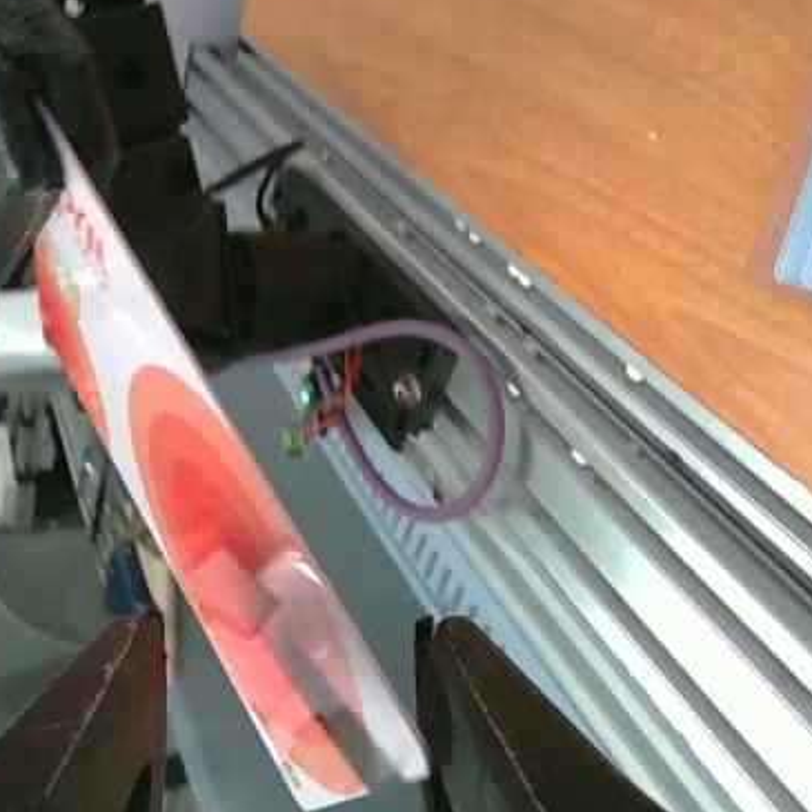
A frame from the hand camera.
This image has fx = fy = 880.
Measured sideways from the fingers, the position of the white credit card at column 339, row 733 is 0.005 m right.
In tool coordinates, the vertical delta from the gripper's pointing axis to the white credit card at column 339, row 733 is 0.008 m down.
